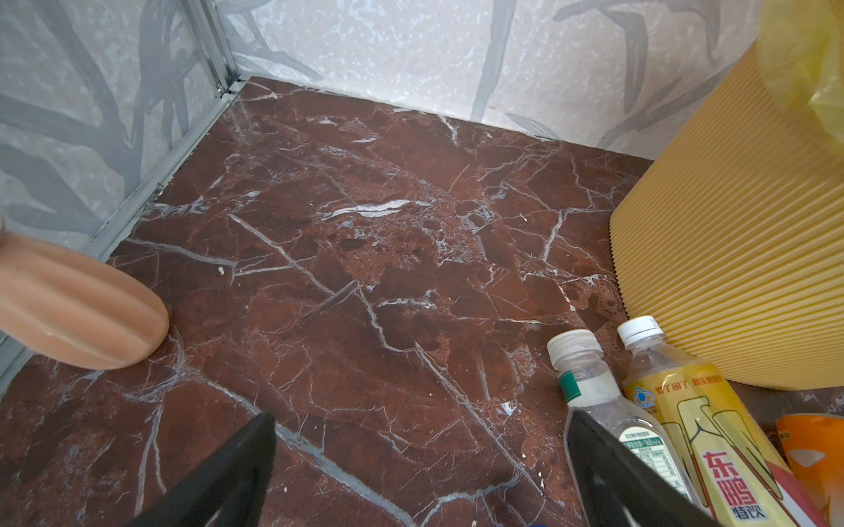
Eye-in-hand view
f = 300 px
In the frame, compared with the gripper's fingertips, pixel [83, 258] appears higher.
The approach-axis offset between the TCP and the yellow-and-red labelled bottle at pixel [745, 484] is 1.6in.
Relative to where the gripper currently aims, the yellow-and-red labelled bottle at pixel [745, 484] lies 7.9in to the right and 4.2in down.
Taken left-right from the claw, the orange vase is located 7.7in to the left.
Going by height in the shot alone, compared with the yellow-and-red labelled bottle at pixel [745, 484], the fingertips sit higher.
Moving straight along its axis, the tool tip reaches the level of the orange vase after 3.2in.
